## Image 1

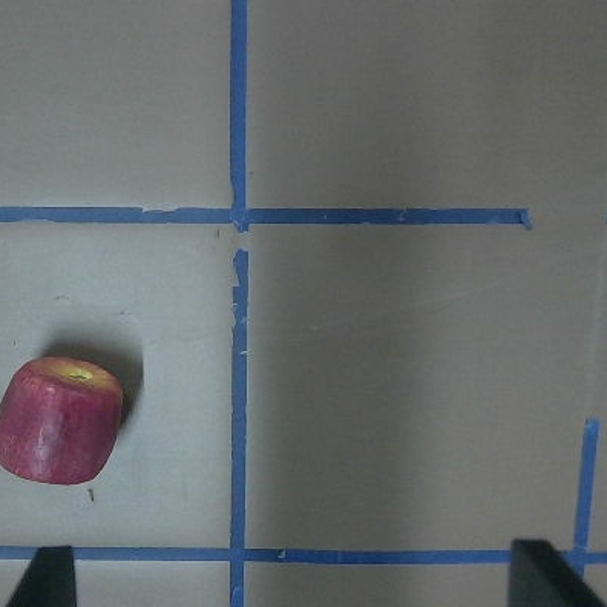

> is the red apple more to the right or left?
Left
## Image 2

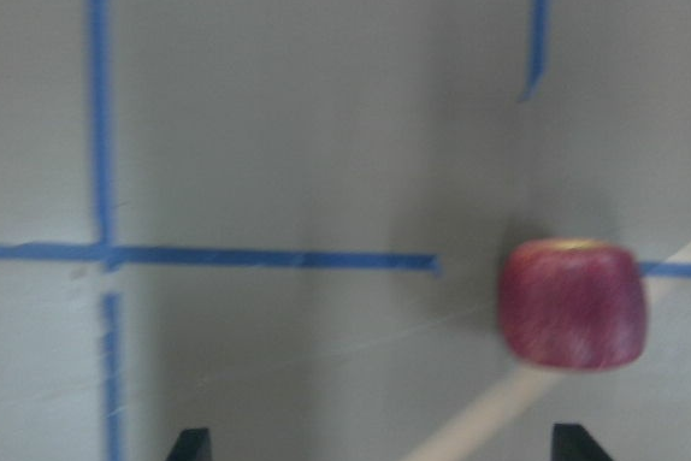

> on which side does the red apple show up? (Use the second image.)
Right
